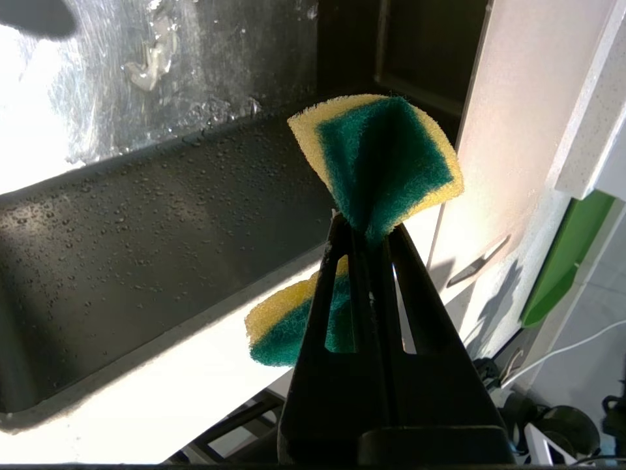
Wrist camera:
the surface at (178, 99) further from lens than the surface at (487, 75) Yep.
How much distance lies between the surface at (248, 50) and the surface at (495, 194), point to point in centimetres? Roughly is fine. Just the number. 31
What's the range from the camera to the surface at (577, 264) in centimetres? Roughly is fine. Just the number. 103
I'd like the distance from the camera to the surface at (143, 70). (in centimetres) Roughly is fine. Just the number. 37
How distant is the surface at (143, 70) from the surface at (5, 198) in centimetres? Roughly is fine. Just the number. 15
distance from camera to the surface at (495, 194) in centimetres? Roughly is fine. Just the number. 48
